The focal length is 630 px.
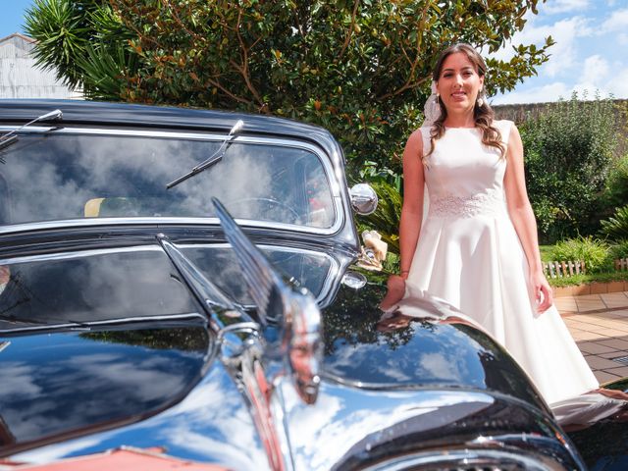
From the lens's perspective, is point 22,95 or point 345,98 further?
point 22,95

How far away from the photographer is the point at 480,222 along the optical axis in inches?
97.5

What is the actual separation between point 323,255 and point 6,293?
88 centimetres

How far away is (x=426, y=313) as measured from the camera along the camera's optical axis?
142 centimetres

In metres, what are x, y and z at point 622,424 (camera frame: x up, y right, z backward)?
(-0.45, 0.73, -1.50)

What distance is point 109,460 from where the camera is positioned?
0.87 meters

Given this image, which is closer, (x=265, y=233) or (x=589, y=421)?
(x=589, y=421)

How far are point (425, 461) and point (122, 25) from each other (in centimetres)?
814

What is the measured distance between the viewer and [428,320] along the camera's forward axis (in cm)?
136

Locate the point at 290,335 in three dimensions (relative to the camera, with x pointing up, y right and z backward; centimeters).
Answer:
(-13, -3, -85)

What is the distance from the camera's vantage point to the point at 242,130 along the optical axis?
213 centimetres

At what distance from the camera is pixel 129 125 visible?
195cm

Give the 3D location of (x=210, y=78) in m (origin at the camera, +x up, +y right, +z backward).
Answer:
(1.55, -1.02, -6.22)

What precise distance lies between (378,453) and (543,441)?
1.12ft

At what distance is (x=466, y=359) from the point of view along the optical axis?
48.0 inches

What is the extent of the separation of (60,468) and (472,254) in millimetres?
1897

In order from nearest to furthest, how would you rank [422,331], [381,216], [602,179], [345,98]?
[422,331] → [345,98] → [381,216] → [602,179]

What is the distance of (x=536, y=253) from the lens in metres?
2.42

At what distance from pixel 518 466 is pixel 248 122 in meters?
1.46

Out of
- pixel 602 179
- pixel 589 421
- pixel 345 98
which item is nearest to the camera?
pixel 589 421

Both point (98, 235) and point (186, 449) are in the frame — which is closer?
point (186, 449)

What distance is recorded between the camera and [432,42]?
5.70 meters

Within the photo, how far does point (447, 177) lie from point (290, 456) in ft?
5.89
